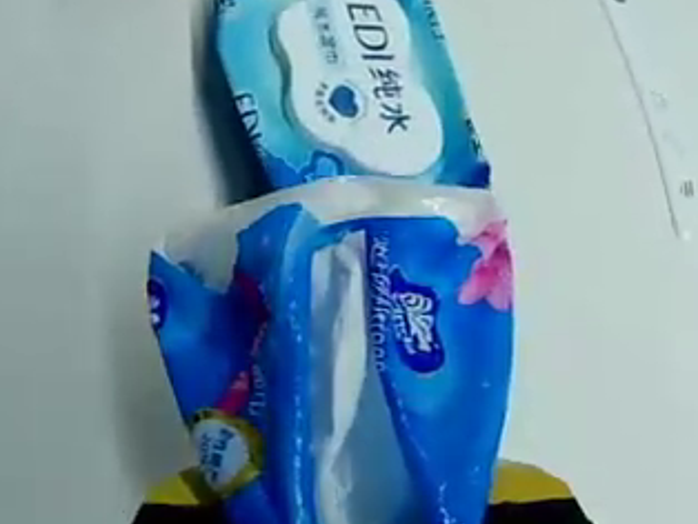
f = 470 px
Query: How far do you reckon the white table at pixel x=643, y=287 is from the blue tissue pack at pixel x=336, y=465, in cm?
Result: 31.2
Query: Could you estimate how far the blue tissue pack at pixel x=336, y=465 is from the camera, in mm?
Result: 73
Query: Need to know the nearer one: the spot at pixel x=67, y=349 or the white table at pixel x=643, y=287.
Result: spot at pixel x=67, y=349
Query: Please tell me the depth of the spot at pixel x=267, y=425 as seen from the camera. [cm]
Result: 7.7
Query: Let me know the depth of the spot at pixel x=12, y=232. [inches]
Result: 7.4
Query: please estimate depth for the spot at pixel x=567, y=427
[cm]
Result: 26.0
